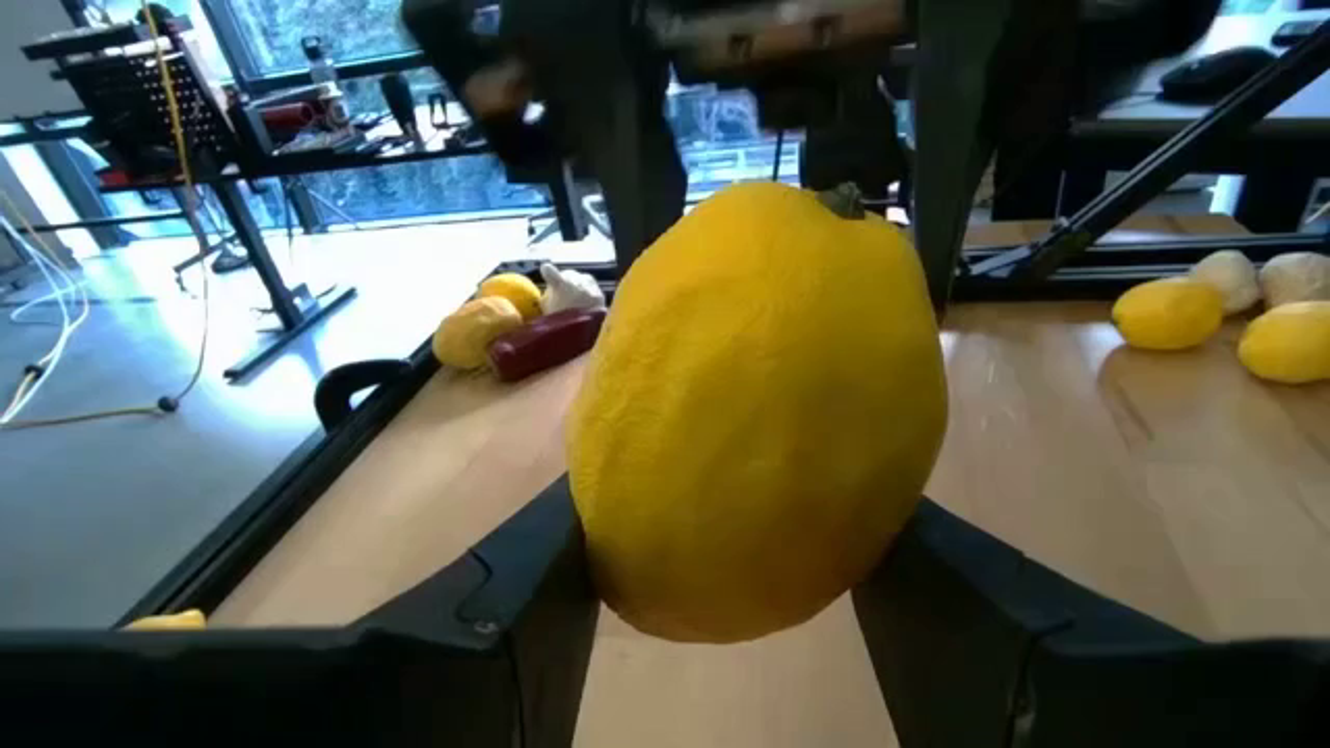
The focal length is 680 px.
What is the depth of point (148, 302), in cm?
331.0
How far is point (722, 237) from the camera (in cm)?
7.6
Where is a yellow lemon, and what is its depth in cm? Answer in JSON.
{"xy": [759, 412], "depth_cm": 7.3}
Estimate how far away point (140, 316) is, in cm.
315.6
